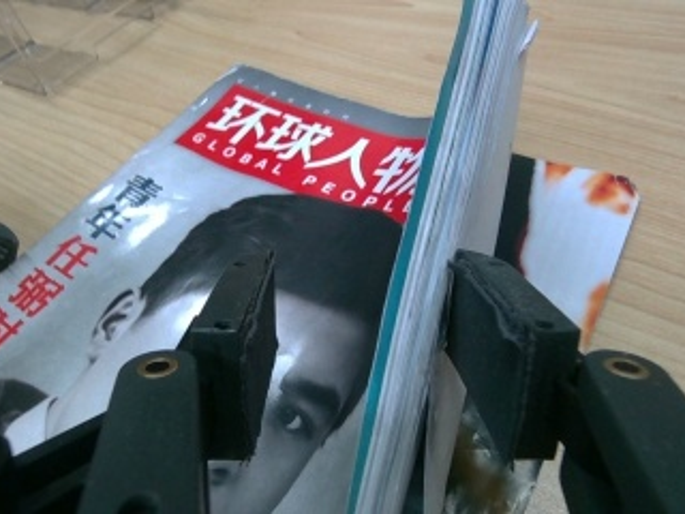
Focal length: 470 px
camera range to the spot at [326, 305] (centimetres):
16.5
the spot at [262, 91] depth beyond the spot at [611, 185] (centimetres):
6.1
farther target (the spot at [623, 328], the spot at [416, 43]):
spot at [416, 43]
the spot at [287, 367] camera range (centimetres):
15.3
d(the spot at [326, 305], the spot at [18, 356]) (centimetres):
11.5
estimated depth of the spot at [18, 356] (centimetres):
16.5
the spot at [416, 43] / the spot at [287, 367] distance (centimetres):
20.3
